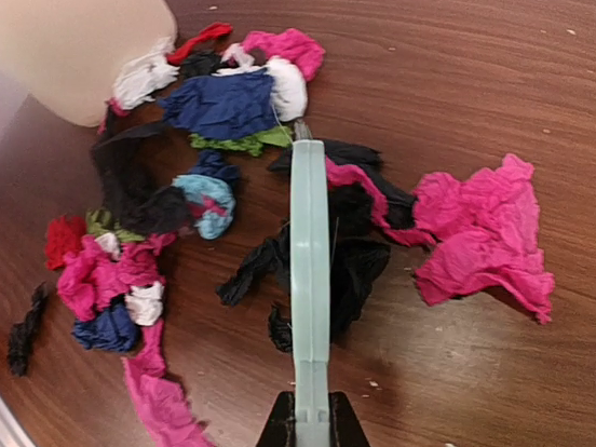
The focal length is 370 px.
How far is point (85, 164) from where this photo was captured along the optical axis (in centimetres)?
35.4

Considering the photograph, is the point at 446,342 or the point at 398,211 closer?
the point at 446,342

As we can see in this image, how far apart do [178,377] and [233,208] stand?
0.424 ft

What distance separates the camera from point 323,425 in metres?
0.077

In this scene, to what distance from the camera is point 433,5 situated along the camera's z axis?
300mm

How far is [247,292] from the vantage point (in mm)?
241

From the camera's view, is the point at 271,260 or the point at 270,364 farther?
the point at 271,260

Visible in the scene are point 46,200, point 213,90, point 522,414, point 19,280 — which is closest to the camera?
point 522,414

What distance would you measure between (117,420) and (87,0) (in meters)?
0.371

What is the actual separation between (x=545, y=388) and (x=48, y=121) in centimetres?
62.3

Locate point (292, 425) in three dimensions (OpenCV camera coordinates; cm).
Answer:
(-0.2, 4.8, 7.8)

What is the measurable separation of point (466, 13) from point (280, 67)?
0.627 ft

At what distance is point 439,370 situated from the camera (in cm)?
18.7

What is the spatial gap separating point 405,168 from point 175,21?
0.380 m

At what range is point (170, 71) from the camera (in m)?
0.347

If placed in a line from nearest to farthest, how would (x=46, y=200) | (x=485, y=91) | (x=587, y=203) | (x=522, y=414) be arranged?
(x=522, y=414), (x=587, y=203), (x=485, y=91), (x=46, y=200)

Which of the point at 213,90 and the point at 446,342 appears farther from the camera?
the point at 213,90

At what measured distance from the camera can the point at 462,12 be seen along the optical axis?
286mm

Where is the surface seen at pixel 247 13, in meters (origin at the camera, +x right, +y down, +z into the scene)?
(-0.059, -0.243, 0.375)

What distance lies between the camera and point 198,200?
252 millimetres

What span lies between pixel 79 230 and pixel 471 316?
12.57 inches

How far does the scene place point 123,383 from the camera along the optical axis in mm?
241

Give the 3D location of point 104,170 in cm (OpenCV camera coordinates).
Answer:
(-17.6, -4.8, 29.9)
